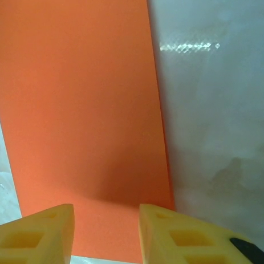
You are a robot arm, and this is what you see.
What is the remaining forward travel for the fingers to reach the sheet seen at (x=77, y=104)? Use inches.
roughly 1.0 inches
Measure how far the sheet seen at (x=77, y=104) sits above or below the gripper's centerline in the wrist view. Use inches.
1.5 inches up
Do we move right or left to line up with the sheet seen at (x=77, y=104)?
left
